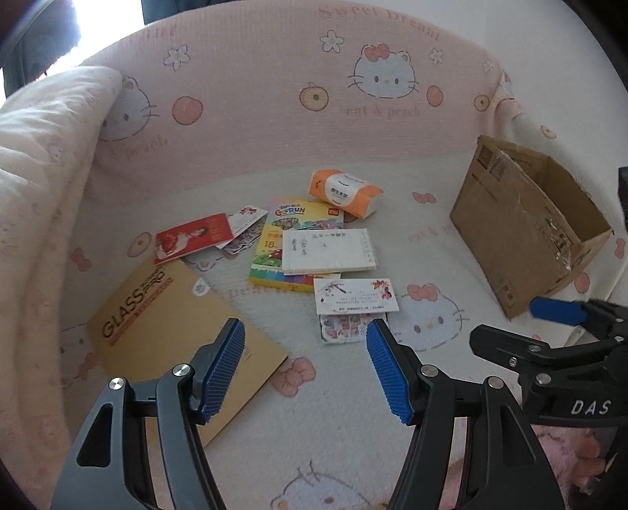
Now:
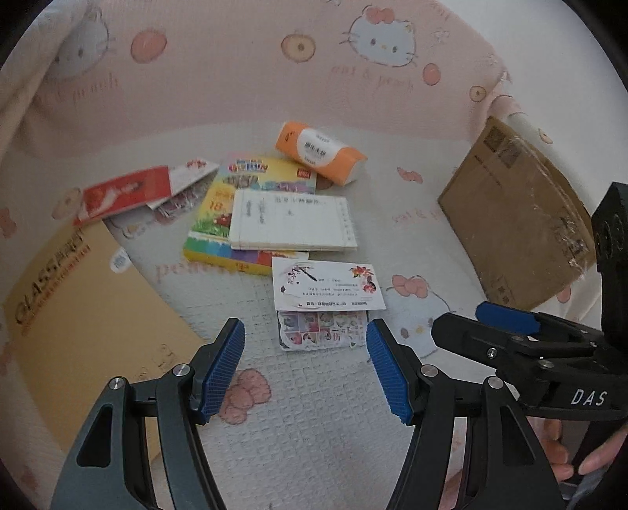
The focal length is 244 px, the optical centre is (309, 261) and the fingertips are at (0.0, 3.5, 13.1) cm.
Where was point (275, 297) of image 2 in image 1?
[316, 306]
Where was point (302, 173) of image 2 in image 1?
[332, 211]
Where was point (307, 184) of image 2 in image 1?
[337, 220]
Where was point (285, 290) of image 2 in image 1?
[324, 301]
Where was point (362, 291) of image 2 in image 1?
[380, 298]
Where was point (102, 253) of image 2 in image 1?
[184, 283]
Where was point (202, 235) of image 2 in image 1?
[262, 267]
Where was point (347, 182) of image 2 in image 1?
[367, 215]
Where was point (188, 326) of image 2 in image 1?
[257, 329]
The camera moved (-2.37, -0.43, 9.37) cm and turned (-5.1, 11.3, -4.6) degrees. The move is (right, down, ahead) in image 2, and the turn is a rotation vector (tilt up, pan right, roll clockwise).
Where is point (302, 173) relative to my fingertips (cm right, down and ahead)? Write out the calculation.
Same point in image 1: (332, 211)
Lens distortion: too large to triangulate
Depth by eye ≈ 31.7 cm
Right of the camera ≈ -1.0 cm
Down from the camera ≈ -12.1 cm
From the fingertips = (right, down, depth) - fingertips = (-1.0, -12.1, 31.7) - (0.0, 3.5, 13.1) = (-1.0, -15.6, 18.6) cm
Between the fingers? no
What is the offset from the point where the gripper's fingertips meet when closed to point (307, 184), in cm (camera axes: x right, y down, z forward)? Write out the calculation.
Same point in image 1: (337, 220)
Lens distortion: small
Corrected for the turn = (337, 220) rotated by (5.1, -11.3, 4.6) degrees = (293, 198)
Disparity in x = 293 - 307 = -14 px
Pixels from centre = 293 - 309 = -16 px
Depth = (focal length · move right - pixels from centre · move ahead) / disparity = (244 · (-2.37) - (-16) · 9.37) / (-14) = (-578.28 - (-149.92)) / (-14) = -428.36 / (-14) = 30.6 cm
Right of the camera ≈ -0.2 cm
Down from the camera ≈ -10.0 cm
From the fingertips = (right, down, depth) - fingertips = (-0.2, -10.0, 30.6) - (0.0, 3.5, 13.1) = (-0.2, -13.5, 17.5) cm
Between the fingers? no
